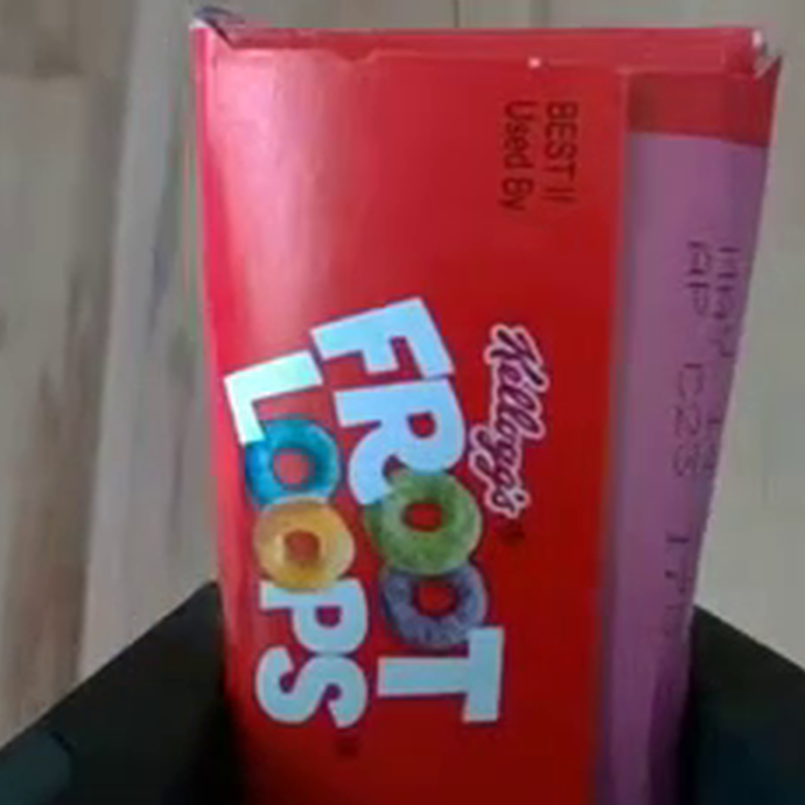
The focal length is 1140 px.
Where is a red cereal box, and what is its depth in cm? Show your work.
Location: (488, 187)
Endpoints: (220, 494), (706, 507)
Apparent size = √((706 − 220)² + (507 − 494)²) = 486 px
True size ≈ 3.3 cm
Depth = focal length × true size ÷ apparent size = 1140 × 3.3 ÷ 486 = 7.7 cm
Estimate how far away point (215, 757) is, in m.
0.080
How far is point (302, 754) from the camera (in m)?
0.077
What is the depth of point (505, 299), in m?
0.073
